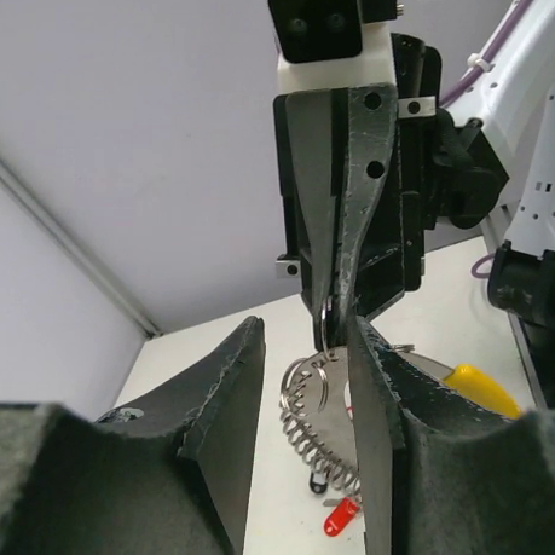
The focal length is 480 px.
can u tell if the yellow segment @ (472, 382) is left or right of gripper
right
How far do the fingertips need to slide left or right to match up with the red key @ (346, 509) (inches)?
right 1.6
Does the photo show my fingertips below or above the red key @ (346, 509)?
above
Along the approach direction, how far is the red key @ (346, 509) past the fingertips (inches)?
1.8
